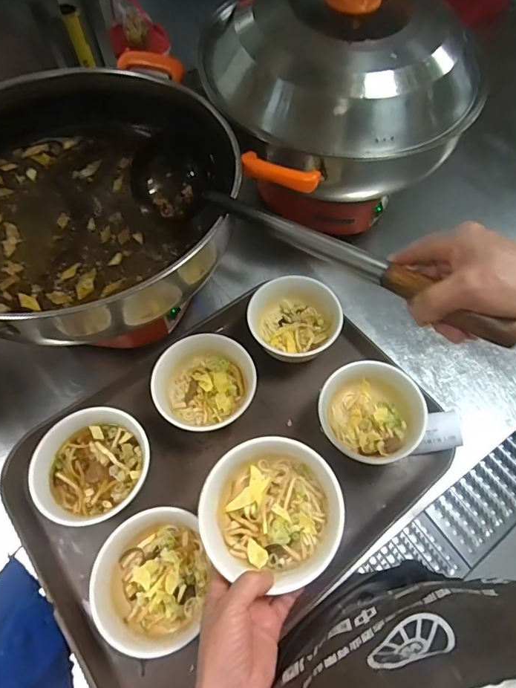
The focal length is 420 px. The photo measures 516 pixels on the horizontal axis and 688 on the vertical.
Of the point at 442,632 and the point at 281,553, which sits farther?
the point at 281,553

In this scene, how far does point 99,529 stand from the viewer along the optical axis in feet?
1.76

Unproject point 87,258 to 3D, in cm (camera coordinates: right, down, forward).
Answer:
(-21.4, -10.8, 54.7)

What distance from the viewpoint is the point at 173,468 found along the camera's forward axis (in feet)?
1.82

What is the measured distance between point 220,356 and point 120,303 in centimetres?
14.3

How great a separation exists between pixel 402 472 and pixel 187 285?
380 mm

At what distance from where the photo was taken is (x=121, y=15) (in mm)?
1929

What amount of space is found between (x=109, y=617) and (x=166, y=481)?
0.15 metres

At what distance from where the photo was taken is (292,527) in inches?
15.88

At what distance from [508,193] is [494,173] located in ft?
0.17

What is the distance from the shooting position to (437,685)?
21.5cm

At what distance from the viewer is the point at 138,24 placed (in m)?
1.92

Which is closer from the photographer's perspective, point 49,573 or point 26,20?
point 49,573

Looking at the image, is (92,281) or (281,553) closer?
(281,553)

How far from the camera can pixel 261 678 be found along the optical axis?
0.33m

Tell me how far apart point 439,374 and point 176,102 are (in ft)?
1.78

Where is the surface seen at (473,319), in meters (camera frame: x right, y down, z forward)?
(0.150, -0.017, 0.287)

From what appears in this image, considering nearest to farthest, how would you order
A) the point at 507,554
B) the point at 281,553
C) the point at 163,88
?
the point at 281,553
the point at 163,88
the point at 507,554

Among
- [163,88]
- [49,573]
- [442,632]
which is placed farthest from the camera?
[163,88]

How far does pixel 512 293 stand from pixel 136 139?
1.945 feet

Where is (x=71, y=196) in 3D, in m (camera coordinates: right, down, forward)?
(-0.256, -0.204, 0.598)

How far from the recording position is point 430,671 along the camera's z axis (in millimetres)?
227

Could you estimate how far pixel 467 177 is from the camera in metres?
0.81
